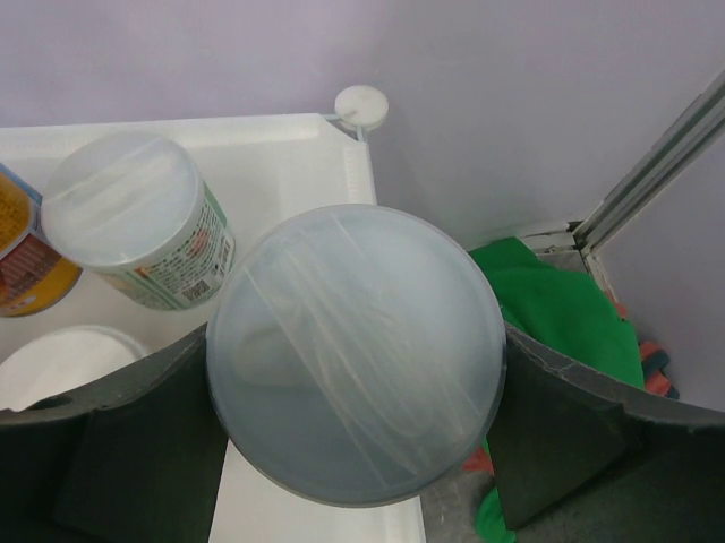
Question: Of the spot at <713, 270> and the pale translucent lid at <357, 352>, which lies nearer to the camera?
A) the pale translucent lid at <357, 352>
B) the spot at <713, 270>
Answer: A

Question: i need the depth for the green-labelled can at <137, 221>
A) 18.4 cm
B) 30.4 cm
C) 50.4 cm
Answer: A

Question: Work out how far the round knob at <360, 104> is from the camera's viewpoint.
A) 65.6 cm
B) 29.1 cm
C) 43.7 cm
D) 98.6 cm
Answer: B

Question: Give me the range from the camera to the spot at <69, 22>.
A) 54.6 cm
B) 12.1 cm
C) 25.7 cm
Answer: C

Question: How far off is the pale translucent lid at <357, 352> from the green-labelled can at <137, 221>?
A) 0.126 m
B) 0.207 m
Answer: A

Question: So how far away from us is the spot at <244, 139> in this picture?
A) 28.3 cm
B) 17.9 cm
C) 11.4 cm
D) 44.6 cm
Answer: A

